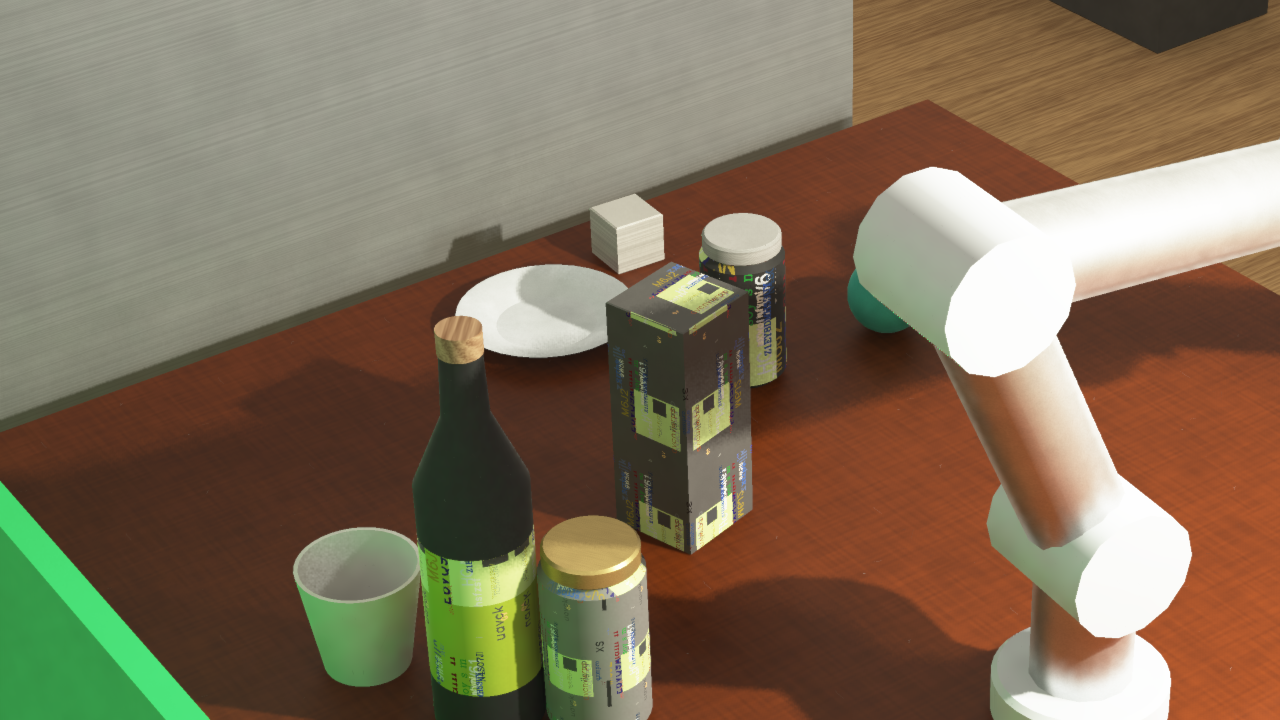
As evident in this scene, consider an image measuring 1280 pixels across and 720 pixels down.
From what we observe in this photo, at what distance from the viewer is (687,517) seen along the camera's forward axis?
201.4cm

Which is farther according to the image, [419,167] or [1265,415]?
[419,167]

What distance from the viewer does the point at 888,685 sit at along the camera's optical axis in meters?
1.894

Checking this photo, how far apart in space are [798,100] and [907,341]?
1.696 ft

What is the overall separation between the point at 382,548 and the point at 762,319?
403mm

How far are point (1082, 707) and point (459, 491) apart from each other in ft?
1.408

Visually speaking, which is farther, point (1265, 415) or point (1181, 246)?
point (1265, 415)

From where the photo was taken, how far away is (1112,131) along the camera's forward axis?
4.216 metres

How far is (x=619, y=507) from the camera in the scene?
6.762 ft

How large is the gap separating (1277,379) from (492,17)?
75.9 centimetres

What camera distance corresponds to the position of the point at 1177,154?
163.24 inches

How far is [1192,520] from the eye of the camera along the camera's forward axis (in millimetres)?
2043

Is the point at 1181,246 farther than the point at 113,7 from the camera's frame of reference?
No

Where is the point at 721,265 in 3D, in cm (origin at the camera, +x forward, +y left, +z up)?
(216.2, -6.3, 7.3)

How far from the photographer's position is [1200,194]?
173.2 centimetres

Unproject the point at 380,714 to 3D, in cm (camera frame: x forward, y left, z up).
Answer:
(188.9, 17.6, -24.0)

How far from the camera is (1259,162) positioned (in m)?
1.788
